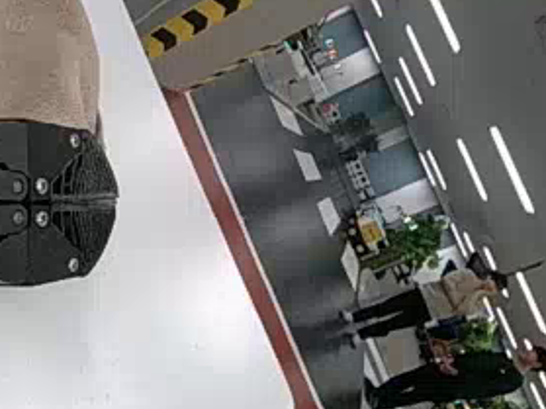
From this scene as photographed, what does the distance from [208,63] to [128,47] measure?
230.2cm

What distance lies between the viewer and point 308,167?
7.613 meters

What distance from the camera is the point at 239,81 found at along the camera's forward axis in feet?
17.137

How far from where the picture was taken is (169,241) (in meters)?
0.423

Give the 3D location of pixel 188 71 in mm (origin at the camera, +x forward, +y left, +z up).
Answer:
(2686, 540, 851)

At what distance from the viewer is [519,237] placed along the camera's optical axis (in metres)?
7.075

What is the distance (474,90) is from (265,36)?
14.750ft

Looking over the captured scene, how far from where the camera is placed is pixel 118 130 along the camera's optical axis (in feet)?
1.373

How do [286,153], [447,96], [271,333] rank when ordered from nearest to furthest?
[271,333]
[286,153]
[447,96]

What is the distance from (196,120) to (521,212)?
533.7cm

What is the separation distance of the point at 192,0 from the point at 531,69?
136.79 inches

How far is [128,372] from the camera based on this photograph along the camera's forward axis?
0.299 meters

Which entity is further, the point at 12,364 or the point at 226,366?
the point at 226,366

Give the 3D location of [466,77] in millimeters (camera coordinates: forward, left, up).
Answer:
(6095, -2752, 1815)

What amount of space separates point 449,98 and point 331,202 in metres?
2.886

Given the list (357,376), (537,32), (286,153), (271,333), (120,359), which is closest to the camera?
(120,359)

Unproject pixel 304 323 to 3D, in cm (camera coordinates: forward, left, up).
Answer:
(364.3, -26.2, -101.6)

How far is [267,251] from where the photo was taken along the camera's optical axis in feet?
11.413

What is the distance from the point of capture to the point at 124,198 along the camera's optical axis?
380 mm

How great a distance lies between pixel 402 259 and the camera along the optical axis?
28.001 feet

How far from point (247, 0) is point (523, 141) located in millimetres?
4306

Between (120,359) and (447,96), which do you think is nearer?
(120,359)

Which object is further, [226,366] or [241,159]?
[241,159]
